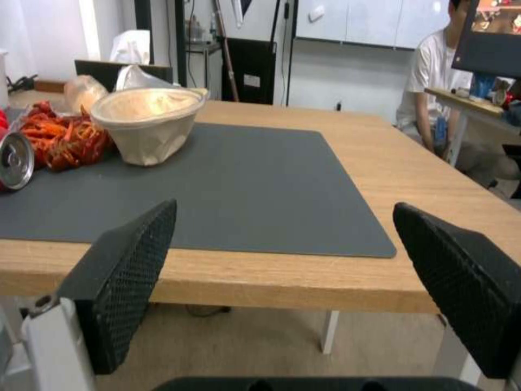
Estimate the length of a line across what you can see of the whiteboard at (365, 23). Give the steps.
Real size ≈ 47.6 cm
Edge pixels: (347, 23), (398, 23)
Size in pixels = 398 − 347 = 51 px
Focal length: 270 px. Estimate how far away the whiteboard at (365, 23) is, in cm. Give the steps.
Depth = focal length × real size ÷ size in pixels = 270 × 47.6 ÷ 51 = 252.0 cm
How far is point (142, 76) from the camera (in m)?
0.56
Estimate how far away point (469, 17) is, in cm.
109.4
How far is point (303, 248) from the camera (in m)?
0.28
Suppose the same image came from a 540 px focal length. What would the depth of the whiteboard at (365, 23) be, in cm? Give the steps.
Depth = focal length × real size ÷ size in pixels = 540 × 47.6 ÷ 51 = 504.0 cm
